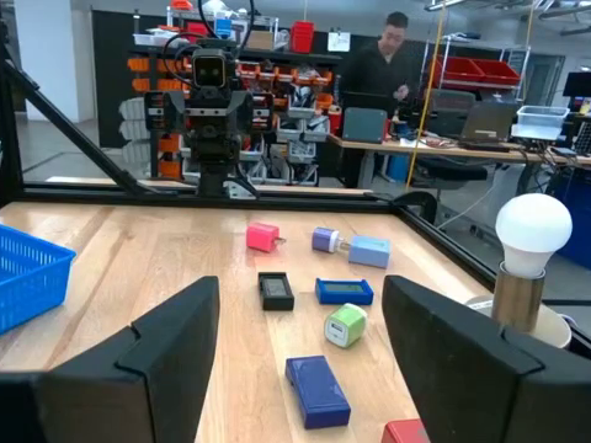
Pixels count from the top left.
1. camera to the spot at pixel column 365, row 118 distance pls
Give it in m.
2.306 m
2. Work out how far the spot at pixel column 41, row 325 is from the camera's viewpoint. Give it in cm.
35.8 cm
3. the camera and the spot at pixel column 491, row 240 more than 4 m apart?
no
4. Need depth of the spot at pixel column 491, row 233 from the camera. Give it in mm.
3155 mm
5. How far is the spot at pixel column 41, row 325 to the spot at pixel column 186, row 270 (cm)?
17.5 cm
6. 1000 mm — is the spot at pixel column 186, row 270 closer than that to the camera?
yes
